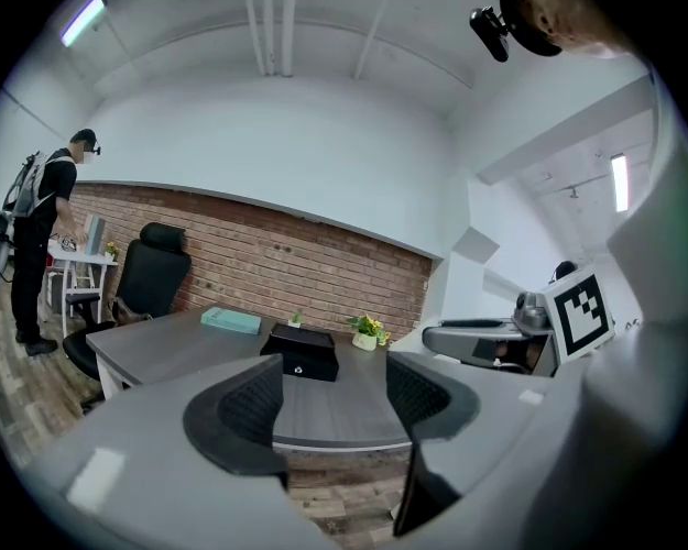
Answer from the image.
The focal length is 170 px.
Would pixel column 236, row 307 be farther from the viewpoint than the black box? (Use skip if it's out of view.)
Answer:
yep
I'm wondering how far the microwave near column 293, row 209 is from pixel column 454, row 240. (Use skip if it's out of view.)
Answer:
skip
